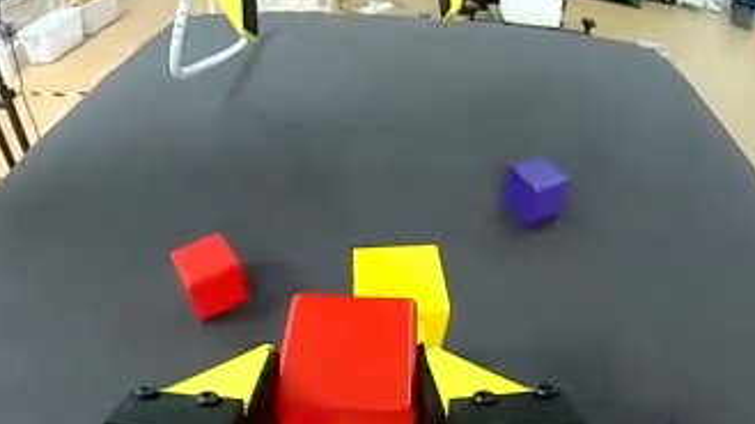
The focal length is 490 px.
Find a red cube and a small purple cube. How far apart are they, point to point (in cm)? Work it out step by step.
Red cube: pixel (207, 267), depth ≈ 23.9 cm
Small purple cube: pixel (535, 193), depth ≈ 29.1 cm
Gap in the image plane ≈ 19.1 cm
Depth gap = 29.1 - 23.9 = 5.2 cm
Distance = √(gap in the image plane² + depth gap²) = √(19.1² + 5.2²) = 19.8 cm
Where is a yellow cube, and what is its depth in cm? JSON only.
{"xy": [386, 271], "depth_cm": 16.1}
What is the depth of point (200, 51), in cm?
52.7
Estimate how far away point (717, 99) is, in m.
2.043
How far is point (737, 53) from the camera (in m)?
2.619
